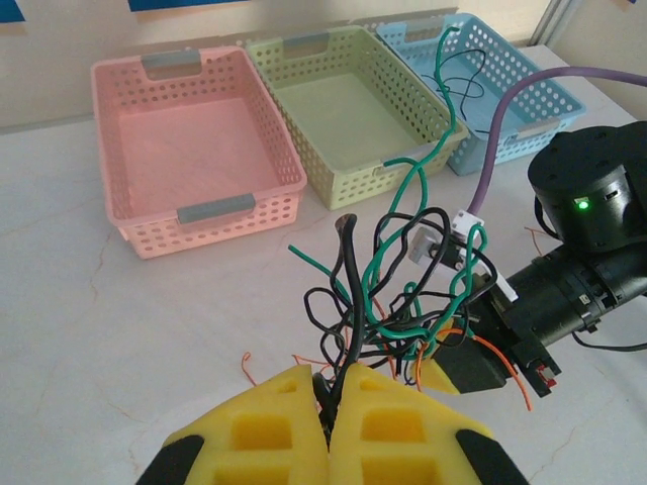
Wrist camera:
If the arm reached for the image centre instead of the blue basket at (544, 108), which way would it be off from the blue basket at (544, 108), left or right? left
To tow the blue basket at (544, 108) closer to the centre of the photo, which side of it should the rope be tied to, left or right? left
